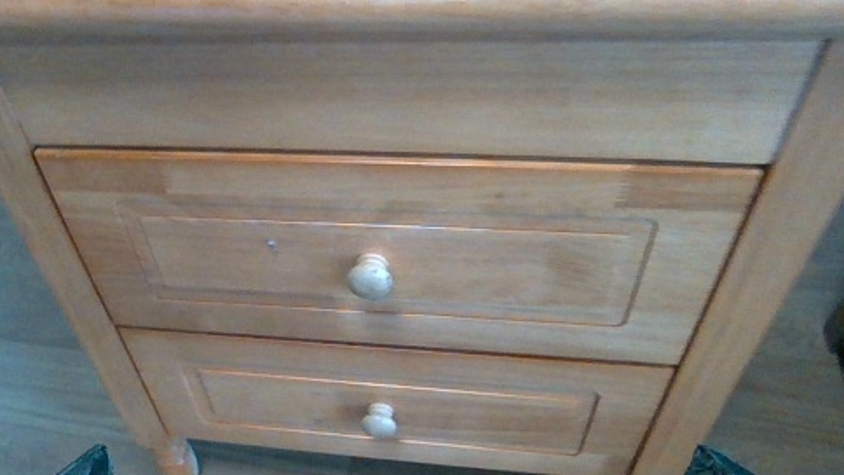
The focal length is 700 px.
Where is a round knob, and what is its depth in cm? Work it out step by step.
Position in the image: (370, 276)
Edges: (370, 254), (370, 299)
Span in the image = 299 - 254 = 45 px
Real span ≈ 2.5 cm
Distance from the camera = focal length * real span / span in the image = 700 * 2.5 / 45 = 38.9 cm
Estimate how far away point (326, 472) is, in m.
0.69
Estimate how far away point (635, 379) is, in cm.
44.0
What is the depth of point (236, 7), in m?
0.28
